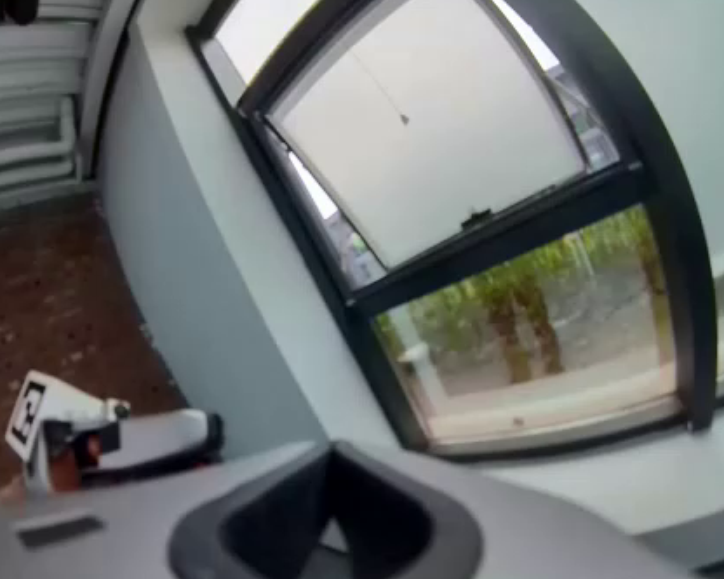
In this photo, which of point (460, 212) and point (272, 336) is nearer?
point (272, 336)

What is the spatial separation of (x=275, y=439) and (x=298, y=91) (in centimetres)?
123.9

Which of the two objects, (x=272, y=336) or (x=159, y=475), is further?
(x=272, y=336)

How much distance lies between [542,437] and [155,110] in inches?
65.56

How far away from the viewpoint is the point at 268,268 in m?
0.709

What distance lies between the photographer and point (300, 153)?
3.027 ft

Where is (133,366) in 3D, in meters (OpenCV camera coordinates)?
(-1.302, 0.415, 1.127)

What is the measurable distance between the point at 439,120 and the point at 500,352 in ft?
2.592

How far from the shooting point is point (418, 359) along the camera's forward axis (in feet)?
3.360

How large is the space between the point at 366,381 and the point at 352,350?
120 mm

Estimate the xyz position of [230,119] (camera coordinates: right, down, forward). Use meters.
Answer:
(-0.468, -0.649, 0.823)

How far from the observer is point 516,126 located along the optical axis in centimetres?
70.3

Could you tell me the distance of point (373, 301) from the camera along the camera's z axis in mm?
796

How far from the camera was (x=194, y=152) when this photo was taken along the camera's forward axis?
65.0 cm

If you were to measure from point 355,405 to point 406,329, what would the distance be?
14.41 inches

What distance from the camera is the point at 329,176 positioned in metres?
0.980

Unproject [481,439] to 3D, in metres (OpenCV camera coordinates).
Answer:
(0.436, 0.519, 0.811)

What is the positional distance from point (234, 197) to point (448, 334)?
849mm

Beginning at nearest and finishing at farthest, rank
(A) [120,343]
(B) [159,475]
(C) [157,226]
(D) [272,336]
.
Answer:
(B) [159,475]
(D) [272,336]
(C) [157,226]
(A) [120,343]

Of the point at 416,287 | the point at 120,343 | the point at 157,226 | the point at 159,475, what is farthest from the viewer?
the point at 120,343

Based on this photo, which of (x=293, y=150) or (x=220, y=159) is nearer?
(x=220, y=159)

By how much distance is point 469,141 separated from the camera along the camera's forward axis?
0.775 meters

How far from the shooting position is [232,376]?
2.695ft
